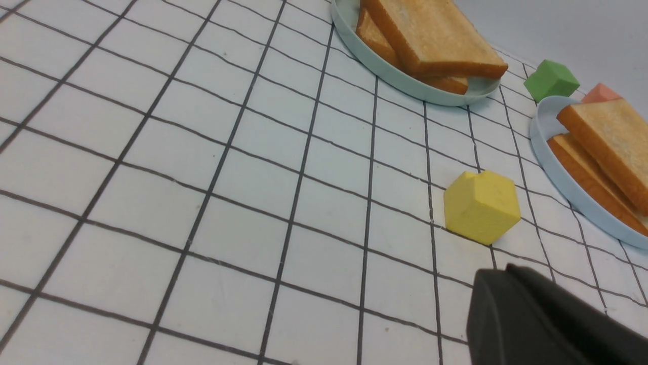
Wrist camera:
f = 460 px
nearer the camera, pixel x=524, y=318 or pixel x=309, y=348:
pixel x=524, y=318
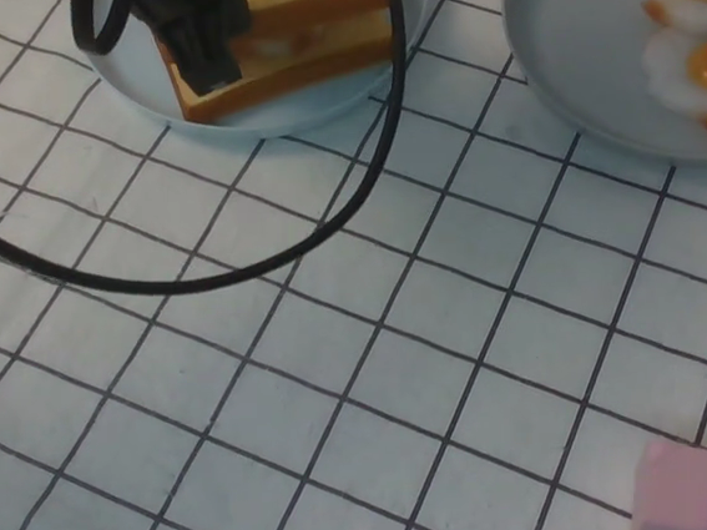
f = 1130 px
nearer the camera, pixel x=658, y=371 or pixel x=561, y=28:
pixel x=658, y=371
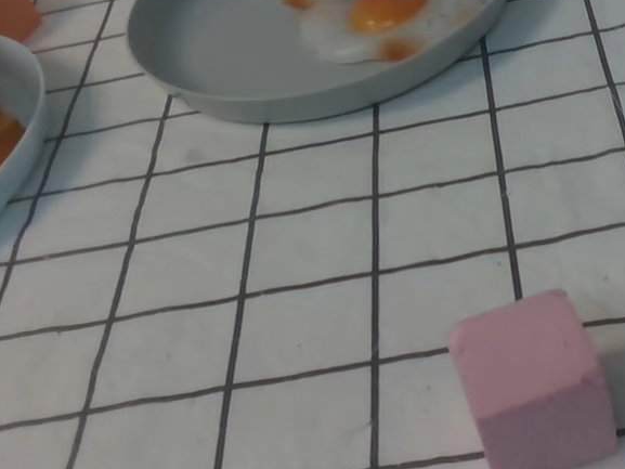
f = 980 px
nearer the camera, pixel x=518, y=389 or pixel x=185, y=421:
pixel x=518, y=389
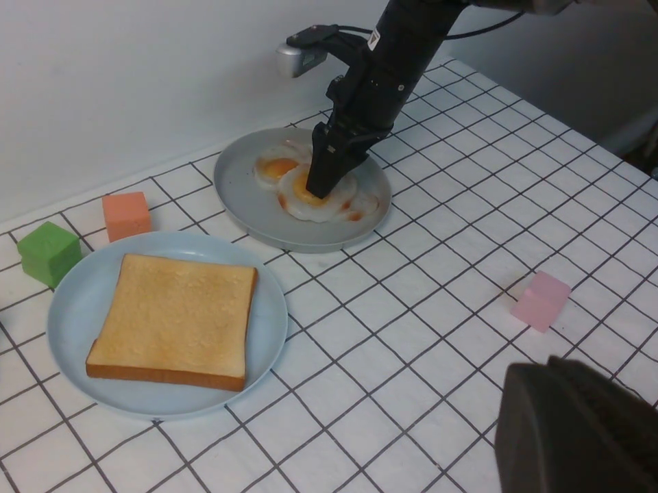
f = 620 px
nearer the camera, pixel x=210, y=387 or pixel x=338, y=307:
pixel x=210, y=387
